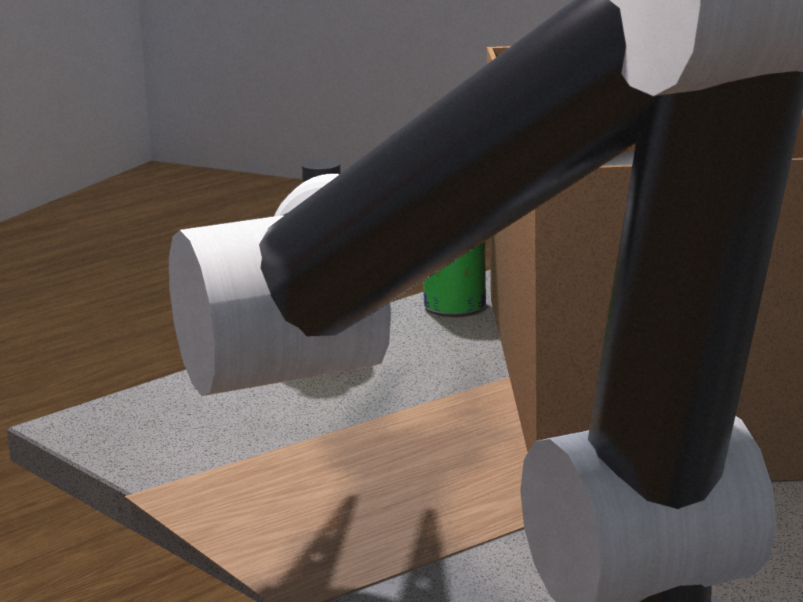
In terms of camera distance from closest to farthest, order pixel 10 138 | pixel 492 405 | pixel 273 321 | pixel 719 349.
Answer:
pixel 719 349 < pixel 273 321 < pixel 492 405 < pixel 10 138

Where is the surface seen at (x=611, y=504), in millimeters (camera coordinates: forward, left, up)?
(874, -102, -99)

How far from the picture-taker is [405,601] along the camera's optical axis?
106.0cm

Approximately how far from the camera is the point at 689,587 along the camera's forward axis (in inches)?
35.85

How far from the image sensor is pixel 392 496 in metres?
1.191

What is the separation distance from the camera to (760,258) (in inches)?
31.99

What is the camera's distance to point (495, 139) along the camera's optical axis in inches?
32.44

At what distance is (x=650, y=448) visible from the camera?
0.863 metres

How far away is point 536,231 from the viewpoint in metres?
1.132

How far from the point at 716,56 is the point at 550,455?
10.23 inches

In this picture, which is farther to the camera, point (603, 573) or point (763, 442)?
point (763, 442)

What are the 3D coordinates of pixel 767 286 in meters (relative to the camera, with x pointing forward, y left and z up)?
(1.150, -0.234, 0.009)

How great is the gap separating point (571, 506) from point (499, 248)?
55.2 centimetres

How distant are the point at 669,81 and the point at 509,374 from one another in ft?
2.175

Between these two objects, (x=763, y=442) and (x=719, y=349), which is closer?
(x=719, y=349)

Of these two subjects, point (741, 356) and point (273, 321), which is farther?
point (273, 321)

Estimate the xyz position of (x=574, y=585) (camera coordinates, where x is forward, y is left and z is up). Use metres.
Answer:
(0.903, -0.087, -0.143)

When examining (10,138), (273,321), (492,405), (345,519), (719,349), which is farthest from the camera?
(10,138)

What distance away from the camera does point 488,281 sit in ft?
5.247

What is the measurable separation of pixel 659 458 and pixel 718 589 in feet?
0.747

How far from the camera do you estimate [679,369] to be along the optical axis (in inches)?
32.87

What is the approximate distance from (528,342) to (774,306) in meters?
0.166

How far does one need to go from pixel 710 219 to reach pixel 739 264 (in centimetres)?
3.0
